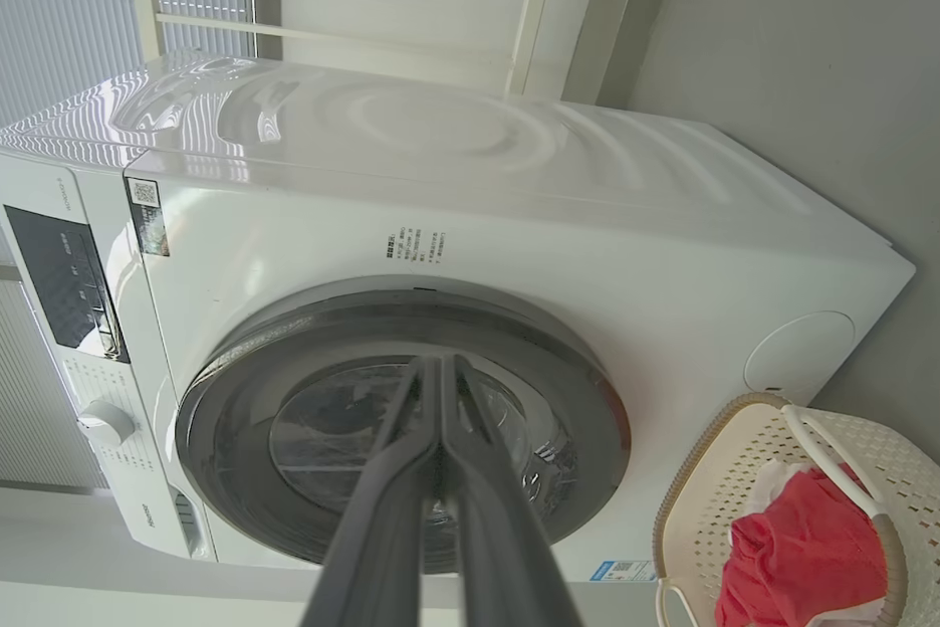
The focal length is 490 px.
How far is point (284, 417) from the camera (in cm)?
52.2
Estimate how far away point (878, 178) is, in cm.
49.3
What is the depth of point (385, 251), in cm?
41.6
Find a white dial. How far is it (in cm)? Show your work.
Pixel: (105, 423)
Edge pixels: (87, 406), (122, 441)
Apparent size = √((122 − 87)² + (441 − 406)²) = 49 px
True size ≈ 5.3 cm
Distance = focal length × true size ÷ apparent size = 490 × 5.3 ÷ 49 = 53.0 cm
